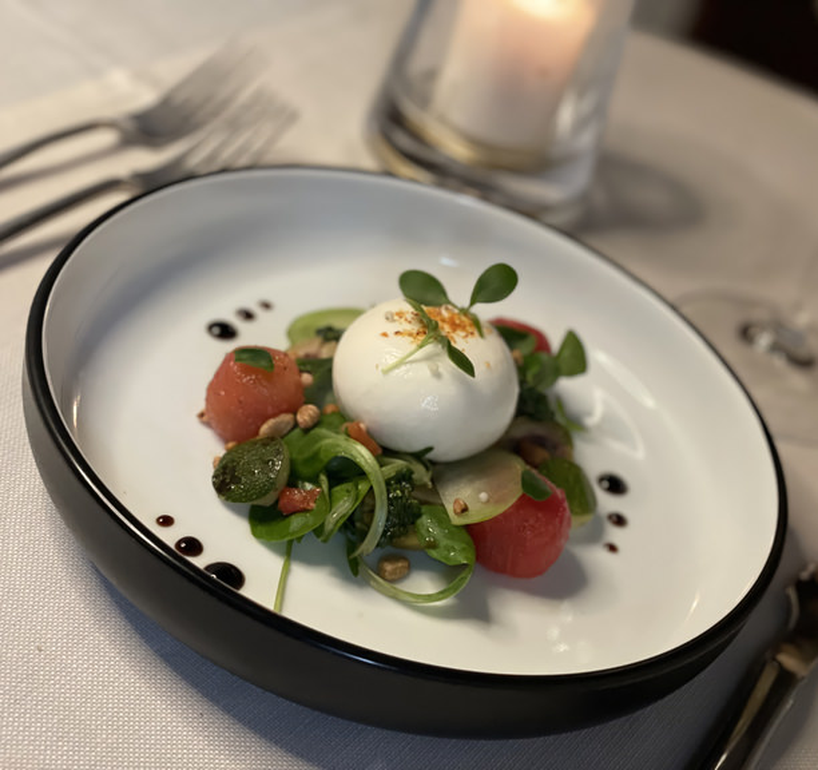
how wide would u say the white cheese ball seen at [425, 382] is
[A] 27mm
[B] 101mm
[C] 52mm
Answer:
C
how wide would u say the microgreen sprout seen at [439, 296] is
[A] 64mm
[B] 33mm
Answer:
B
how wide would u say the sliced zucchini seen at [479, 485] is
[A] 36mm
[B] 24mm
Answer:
B
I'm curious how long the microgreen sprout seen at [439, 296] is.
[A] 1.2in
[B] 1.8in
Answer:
B
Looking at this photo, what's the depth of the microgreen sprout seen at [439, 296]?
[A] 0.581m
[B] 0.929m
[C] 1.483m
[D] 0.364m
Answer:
D
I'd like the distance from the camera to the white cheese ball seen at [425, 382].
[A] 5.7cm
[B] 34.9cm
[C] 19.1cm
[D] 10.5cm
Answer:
B
